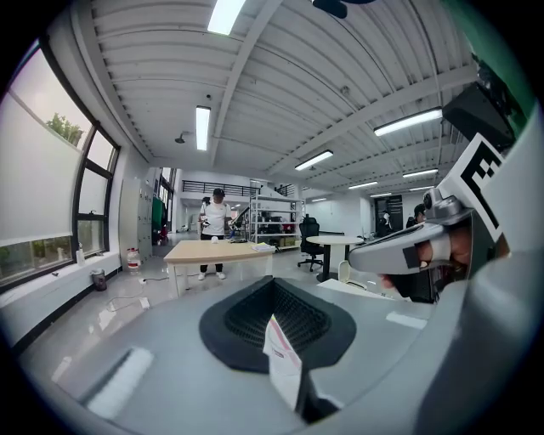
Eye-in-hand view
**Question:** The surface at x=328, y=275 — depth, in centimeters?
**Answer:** About 207.3 centimeters.

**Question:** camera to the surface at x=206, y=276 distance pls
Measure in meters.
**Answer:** About 2.054 meters.

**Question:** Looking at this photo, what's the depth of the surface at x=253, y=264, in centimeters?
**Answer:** About 287.2 centimeters.

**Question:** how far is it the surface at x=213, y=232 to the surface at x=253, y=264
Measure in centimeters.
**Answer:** About 133.9 centimeters.

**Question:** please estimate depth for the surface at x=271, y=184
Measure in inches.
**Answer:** About 205.6 inches.

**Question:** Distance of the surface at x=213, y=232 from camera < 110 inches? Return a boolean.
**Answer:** True

